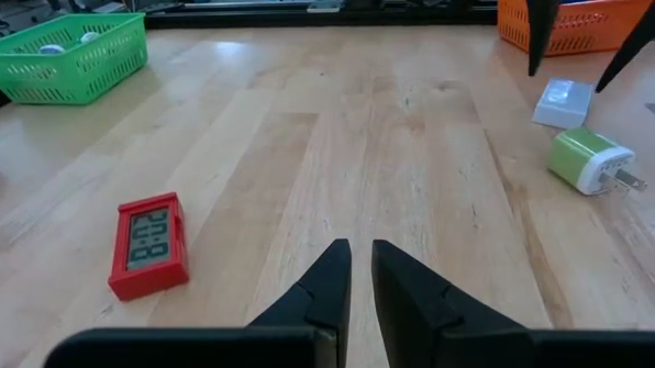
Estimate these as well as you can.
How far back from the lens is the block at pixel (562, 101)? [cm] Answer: 28.3 centimetres
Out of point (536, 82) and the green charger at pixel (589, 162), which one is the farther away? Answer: point (536, 82)
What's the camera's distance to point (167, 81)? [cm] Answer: 40.3 centimetres
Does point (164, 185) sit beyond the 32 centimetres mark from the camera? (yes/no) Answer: no
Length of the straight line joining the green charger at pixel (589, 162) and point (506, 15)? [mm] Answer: 294 millimetres
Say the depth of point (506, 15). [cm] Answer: 42.6 centimetres
